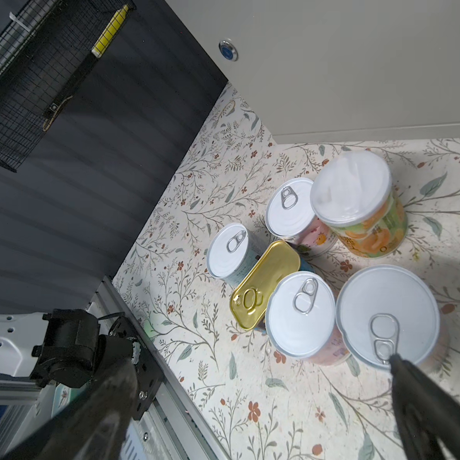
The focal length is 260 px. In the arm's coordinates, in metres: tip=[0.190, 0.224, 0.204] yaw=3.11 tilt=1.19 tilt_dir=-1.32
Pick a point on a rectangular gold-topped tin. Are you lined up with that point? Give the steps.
Rectangular gold-topped tin: pixel (279, 262)
Spot straight below the gripper: (393, 405)
Error right in the image ~ -0.075 m
Error up in the image ~ 0.131 m
Image right, in the arm's axes = (cos(yaw), sin(yaw)) = (cos(3.11), sin(3.11)) = (-1.000, 0.032)
Image up, in the arm's axes = (-sin(yaw), cos(yaw)) = (-0.032, -1.000)
Move = error right * image right + error up * image up = -0.075 * (-1.000, 0.032) + 0.131 * (-0.032, -1.000) = (0.071, -0.133) m
Target = tip + move = (0.190, 0.224) + (0.071, -0.133) = (0.261, 0.091) m
Length of the move = sqrt(0.071**2 + (-0.133)**2) = 0.151 m
Lined up (within 0.02 m)? 0.151 >= 0.02, so no
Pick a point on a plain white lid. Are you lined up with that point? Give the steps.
Plain white lid: pixel (351, 187)
Spot straight below the gripper: (393, 405)
Error right in the image ~ 0.029 m (as if seen from straight overhead; perspective puts the point's pixel left of the landing spot)
Error up in the image ~ 0.151 m
Image right, in the arm's axes = (cos(yaw), sin(yaw)) = (cos(3.11), sin(3.11)) = (-1.000, 0.032)
Image up, in the arm's axes = (-sin(yaw), cos(yaw)) = (-0.032, -1.000)
Move = error right * image right + error up * image up = 0.029 * (-1.000, 0.032) + 0.151 * (-0.032, -1.000) = (-0.034, -0.150) m
Target = tip + move = (0.190, 0.224) + (-0.034, -0.150) = (0.156, 0.074) m
Length of the move = sqrt((-0.034)**2 + (-0.150)**2) = 0.154 m
Lined up (within 0.02 m)? 0.154 >= 0.02, so no
